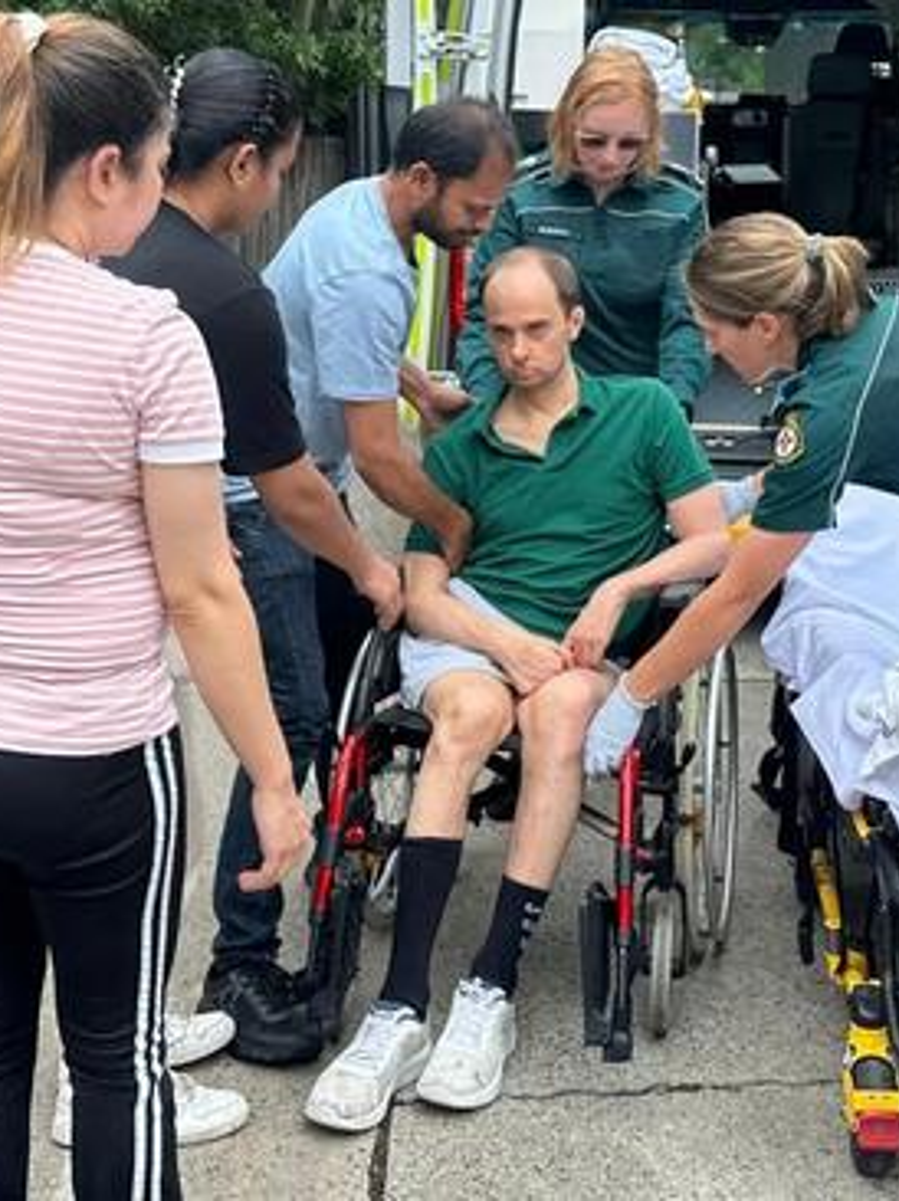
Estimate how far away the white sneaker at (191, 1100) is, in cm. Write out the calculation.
Edges: (52, 1109), (250, 1111)
Physical size parallel to the image plane ≈ 30.7 cm
Apparent size = sqrt((250 - 52)^2 + (1111 - 1109)^2) = 198 px
Focal length ≈ 1840 px
Depth = focal length * physical size / apparent size = 1840 * 30.7 / 198 = 285.3 cm
